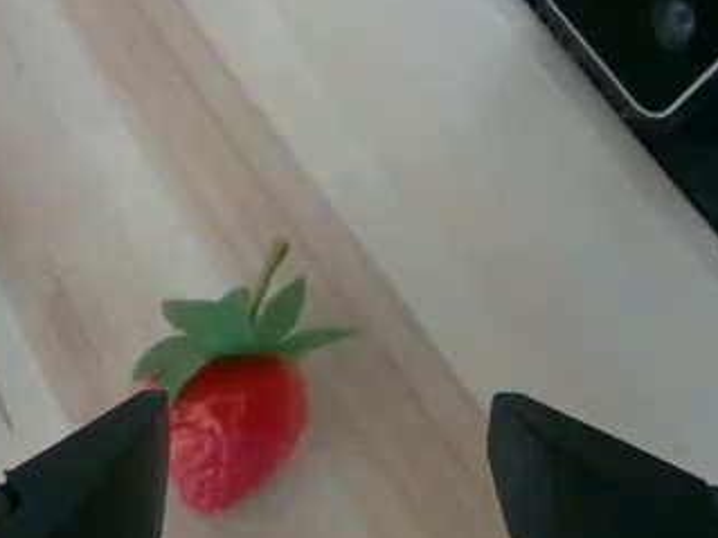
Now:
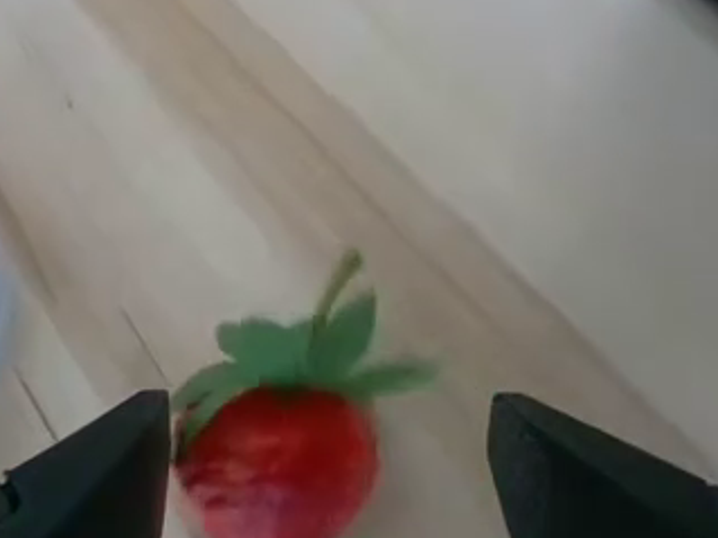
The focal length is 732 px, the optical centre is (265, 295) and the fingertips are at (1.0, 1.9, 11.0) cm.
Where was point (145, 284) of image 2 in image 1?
[70, 235]
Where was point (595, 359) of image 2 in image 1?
[421, 332]
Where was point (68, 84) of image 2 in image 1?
[20, 48]
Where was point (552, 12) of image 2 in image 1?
[440, 43]
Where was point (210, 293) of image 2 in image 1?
[125, 250]
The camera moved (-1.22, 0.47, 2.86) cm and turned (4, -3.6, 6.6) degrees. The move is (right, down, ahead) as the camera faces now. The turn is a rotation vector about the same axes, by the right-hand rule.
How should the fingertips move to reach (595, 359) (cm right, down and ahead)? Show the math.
Match in image 1: (421, 332)
Lens distortion: small
Corrected for the turn = (421, 332) rotated by (-4, 3.6, -6.6) degrees = (477, 363)
Shift in x = 477 − 595 = -118 px
Pixels from centre = 477 − 265 = 212 px
Depth = (focal length × move right − pixels from centre × move ahead) / shift = (732 × (-1.22) − 212 × 2.86) / (-118) = (-893.04 − 606.32) / (-118) = -1499.36 / (-118) = 12.7 cm
Right of the camera = (x − centre x) × depth / focal length = (595 − 265) × 12.7 / 732 = 5.7 cm
Down from the camera = (y − centre y) × depth / focal length = (359 − 295) × 12.7 / 732 = 1.1 cm
From the fingertips = (right, down, depth) − fingertips = (5.7, 1.1, 12.7) − (1.0, 1.9, 11.0) = (4.7, -0.8, 1.7) cm
Would closing now pinch that exact spot? no
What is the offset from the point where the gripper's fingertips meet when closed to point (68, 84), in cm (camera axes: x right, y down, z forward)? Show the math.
Match in image 1: (20, 48)
Lens distortion: small
Corrected for the turn = (20, 48) rotated by (-4, 3.6, -6.6) degrees = (52, 134)
Shift in y = 134 − 84 = 50 px
Pixels from centre = 134 − 295 = -161 px
Depth = (focal length × move down − pixels from centre × move ahead) / shift = (732 × 0.47 − (-161) × 2.86) / 50 = (344.04 − (-460.46)) / 50 = 804.5 / 50 = 16.1 cm
Right of the camera = (x − centre x) × depth / focal length = (68 − 265) × 16.1 / 732 = -4.3 cm
Down from the camera = (y − centre y) × depth / focal length = (84 − 295) × 16.1 / 732 = -4.6 cm
From the fingertips = (right, down, depth) − fingertips = (-4.3, -4.6, 16.1) − (1.0, 1.9, 11.0) = (-5.3, -6.5, 5.1) cm
Would closing now pinch that exact spot? no
